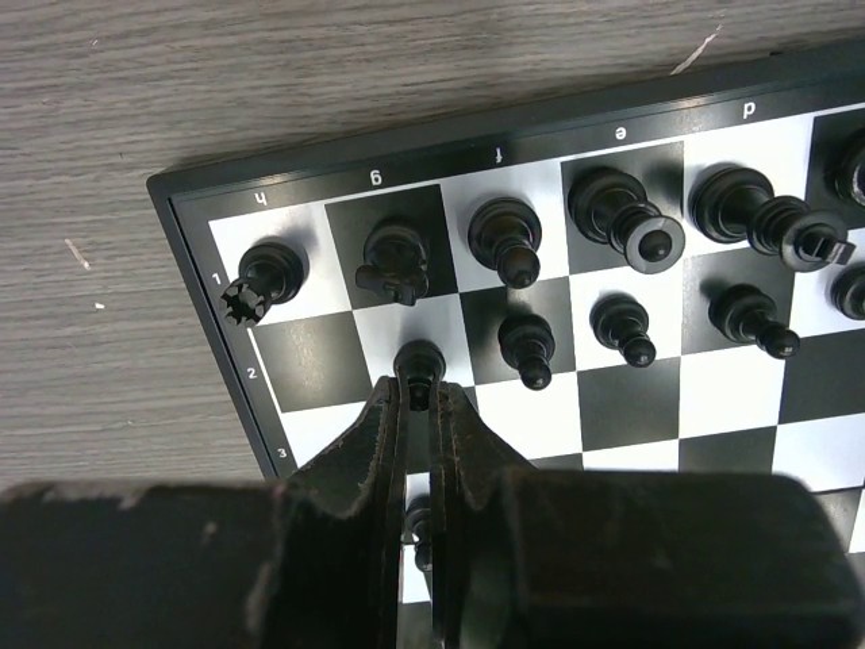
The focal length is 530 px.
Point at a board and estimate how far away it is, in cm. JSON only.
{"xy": [717, 406], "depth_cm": 16.6}
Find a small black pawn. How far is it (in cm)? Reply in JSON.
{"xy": [744, 311], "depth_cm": 14.5}
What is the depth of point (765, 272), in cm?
14.7
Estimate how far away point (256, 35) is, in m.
0.138
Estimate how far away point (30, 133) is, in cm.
14.9
